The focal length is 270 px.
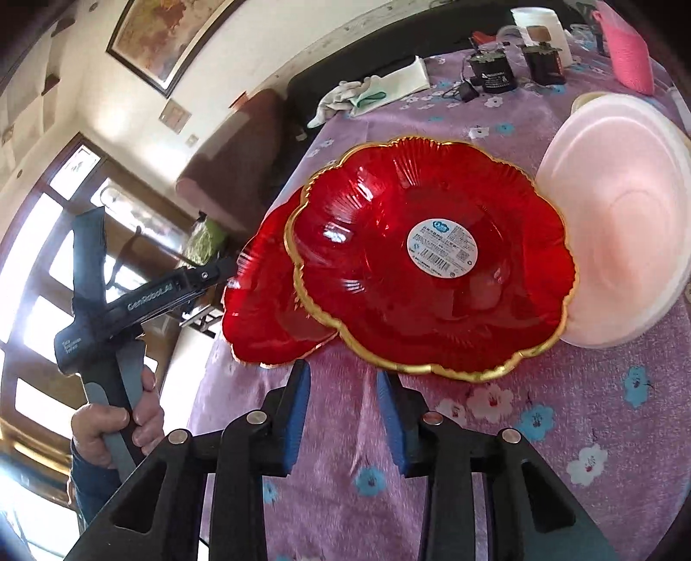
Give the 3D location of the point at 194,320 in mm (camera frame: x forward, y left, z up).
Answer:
(1279, 795, -118)

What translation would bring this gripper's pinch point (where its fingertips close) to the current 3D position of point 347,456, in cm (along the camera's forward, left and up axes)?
(3.1, -0.3, -7.2)

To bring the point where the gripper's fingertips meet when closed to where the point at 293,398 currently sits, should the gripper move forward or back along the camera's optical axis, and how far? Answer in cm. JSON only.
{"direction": "back", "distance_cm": 3.8}

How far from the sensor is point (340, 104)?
18.69 inches

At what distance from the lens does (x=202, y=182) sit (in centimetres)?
105.8

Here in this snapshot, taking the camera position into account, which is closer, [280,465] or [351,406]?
[280,465]

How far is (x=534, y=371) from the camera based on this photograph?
11.9 cm

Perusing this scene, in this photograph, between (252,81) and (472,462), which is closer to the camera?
(472,462)

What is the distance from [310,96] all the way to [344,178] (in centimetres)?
154.6

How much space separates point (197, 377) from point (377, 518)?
7.167 ft

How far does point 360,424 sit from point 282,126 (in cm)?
175.4

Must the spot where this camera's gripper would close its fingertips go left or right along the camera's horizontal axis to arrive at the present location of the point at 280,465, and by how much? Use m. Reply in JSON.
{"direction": "left", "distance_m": 0.018}

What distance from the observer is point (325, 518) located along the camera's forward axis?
0.140m

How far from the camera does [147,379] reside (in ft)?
0.545

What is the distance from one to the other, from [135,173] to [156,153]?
0.545 m

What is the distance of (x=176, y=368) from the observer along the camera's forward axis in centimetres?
222.1

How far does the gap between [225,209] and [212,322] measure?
1.991 ft

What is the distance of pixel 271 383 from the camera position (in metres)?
0.235

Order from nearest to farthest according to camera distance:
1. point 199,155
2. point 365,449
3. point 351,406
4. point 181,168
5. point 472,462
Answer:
point 472,462, point 365,449, point 351,406, point 199,155, point 181,168

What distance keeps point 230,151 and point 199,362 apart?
5.398 feet

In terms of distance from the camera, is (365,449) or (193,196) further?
(193,196)

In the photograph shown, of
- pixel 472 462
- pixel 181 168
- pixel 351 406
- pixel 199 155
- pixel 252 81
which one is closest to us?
pixel 472 462

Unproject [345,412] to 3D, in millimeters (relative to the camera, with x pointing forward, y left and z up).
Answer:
(180, -3, -82)

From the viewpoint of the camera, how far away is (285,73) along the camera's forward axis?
1.271 meters

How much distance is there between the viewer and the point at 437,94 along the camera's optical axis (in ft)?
1.056

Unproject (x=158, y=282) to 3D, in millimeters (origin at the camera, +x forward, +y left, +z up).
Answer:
(156, 130, 11)

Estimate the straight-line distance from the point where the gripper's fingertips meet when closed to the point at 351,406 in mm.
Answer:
65
